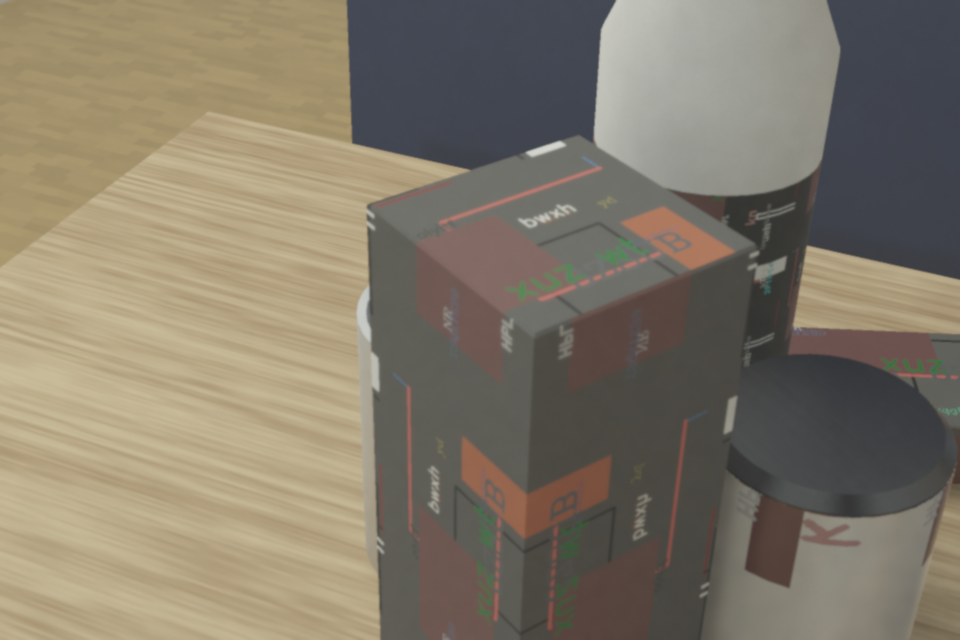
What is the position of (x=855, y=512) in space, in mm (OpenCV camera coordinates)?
(103, 53, 392)

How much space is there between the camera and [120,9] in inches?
117.77

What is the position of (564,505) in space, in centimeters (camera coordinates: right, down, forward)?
(2.1, 4.6, 35.6)

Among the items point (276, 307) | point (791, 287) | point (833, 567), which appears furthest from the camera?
point (276, 307)

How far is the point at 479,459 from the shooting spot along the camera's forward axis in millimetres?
359

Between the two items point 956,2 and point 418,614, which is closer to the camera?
point 418,614

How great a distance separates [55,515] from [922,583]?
0.31 m

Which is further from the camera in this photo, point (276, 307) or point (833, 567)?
point (276, 307)

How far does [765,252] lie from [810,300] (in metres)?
0.22

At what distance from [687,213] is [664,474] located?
6.9cm

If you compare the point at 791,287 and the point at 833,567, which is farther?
the point at 791,287

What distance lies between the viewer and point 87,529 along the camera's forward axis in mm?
535

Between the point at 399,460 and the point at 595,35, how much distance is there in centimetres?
56.7

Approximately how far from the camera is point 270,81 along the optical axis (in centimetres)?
271.8

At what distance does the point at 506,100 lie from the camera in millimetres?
965

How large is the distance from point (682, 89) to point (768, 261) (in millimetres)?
70

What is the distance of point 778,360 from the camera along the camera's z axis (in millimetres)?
444

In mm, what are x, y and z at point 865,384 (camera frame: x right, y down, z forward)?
(117, 20, 435)

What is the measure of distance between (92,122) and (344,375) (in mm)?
2085

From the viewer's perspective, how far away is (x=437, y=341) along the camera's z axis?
35.7cm

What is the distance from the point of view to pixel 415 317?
0.36 meters

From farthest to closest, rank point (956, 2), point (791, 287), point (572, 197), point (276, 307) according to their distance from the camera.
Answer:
point (956, 2), point (276, 307), point (791, 287), point (572, 197)

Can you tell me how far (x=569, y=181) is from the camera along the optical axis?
376 millimetres
